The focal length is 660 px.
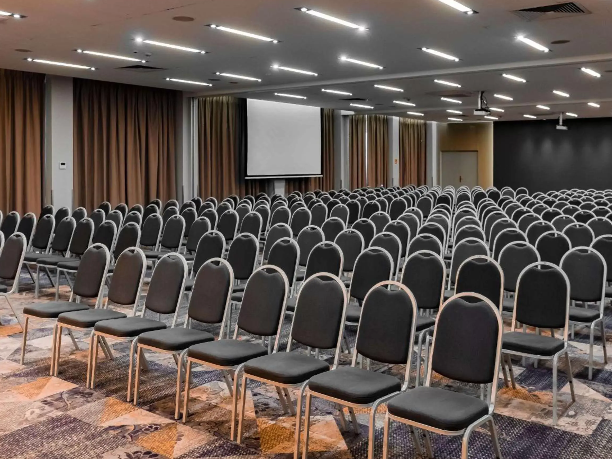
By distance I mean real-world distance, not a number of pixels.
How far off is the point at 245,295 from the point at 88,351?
7.01 feet

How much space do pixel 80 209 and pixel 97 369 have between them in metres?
6.44

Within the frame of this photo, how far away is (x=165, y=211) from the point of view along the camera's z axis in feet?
38.8

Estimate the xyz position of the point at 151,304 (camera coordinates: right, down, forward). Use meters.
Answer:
(-1.22, 0.59, 5.20)

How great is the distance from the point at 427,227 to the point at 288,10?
10.4ft

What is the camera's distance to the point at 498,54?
11.6m

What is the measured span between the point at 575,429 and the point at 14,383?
4.08 meters

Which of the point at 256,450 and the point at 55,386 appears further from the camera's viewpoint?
the point at 55,386

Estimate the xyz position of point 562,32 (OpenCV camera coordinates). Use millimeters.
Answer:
(3716, -2861, 9695)

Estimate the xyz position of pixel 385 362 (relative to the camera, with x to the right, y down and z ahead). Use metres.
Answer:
(0.46, 0.78, 3.87)

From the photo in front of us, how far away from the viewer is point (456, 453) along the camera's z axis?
383cm

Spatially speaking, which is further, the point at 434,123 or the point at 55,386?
the point at 434,123

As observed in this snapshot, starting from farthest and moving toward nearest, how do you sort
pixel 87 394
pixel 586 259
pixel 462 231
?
pixel 462 231
pixel 586 259
pixel 87 394

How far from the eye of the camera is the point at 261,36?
992 cm

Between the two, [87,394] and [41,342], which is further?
[41,342]

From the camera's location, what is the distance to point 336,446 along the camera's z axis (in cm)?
395

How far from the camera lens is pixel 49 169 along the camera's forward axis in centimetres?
1397

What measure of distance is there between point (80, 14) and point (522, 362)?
6.68 metres

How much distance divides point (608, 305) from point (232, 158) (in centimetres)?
1269

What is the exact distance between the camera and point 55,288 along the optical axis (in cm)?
821

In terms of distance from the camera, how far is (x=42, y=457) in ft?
12.4

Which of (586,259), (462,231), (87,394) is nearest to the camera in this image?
(87,394)

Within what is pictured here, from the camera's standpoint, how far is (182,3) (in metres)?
7.79
